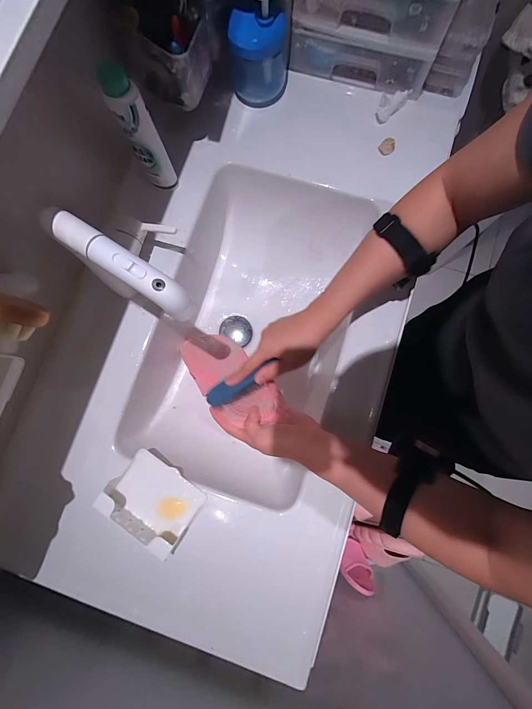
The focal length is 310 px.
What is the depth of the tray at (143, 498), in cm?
42.6
